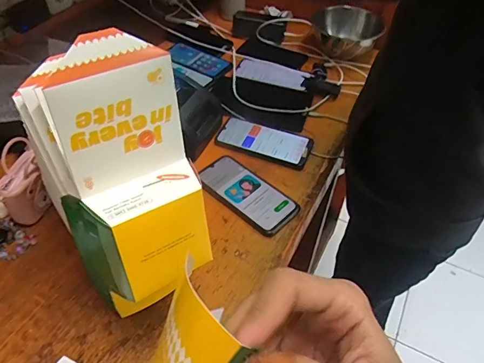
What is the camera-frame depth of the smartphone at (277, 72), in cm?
89.9
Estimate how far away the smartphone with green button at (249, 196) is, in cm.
65.2
